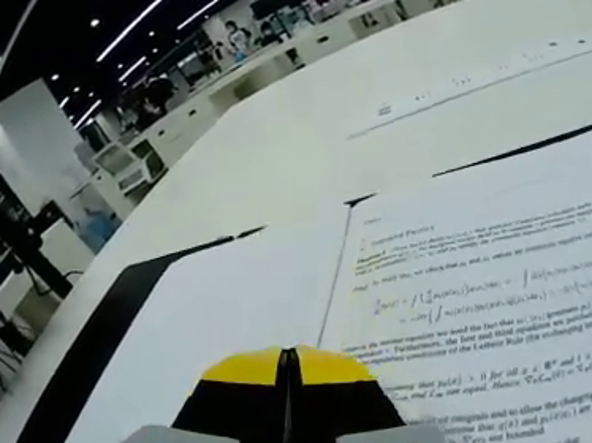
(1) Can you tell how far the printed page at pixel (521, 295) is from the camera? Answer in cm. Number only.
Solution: 9.7
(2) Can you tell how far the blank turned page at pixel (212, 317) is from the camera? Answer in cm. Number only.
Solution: 19.2
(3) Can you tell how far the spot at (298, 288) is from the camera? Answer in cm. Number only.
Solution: 16.9
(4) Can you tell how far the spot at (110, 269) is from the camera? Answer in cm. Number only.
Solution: 39.2
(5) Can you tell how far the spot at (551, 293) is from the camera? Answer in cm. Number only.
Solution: 8.9
